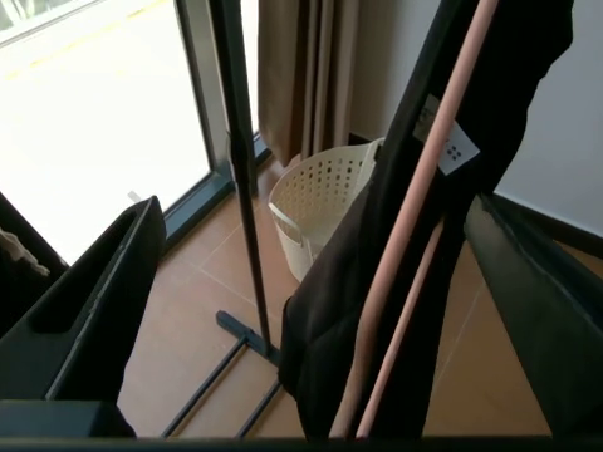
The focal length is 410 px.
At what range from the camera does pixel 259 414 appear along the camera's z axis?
1092mm

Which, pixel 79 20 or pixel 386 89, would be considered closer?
pixel 79 20

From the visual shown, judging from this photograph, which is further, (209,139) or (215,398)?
(209,139)

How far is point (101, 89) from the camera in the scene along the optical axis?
44.56 inches

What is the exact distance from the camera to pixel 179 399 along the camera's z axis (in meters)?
1.109

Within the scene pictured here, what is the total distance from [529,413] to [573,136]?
781 mm

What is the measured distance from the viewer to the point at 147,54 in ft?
3.915

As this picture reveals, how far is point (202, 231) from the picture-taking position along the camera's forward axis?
1.485m

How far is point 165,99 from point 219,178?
37.5 centimetres

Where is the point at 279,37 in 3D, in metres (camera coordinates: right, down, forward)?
(-0.066, -0.557, 1.196)

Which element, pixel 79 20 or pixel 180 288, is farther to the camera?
pixel 180 288

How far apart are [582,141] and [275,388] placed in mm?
1117

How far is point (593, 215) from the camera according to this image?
1302mm

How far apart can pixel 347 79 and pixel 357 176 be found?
0.312m

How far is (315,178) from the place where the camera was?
132.5cm

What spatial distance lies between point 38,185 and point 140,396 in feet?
2.162

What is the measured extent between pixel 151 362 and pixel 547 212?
4.451 ft

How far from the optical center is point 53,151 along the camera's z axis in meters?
1.106

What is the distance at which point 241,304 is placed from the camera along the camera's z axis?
1.296 m

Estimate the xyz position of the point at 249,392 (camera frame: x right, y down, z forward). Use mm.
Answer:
(-146, 465, 1129)

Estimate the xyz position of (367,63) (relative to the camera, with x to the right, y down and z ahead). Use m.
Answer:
(0.225, -0.558, 1.402)
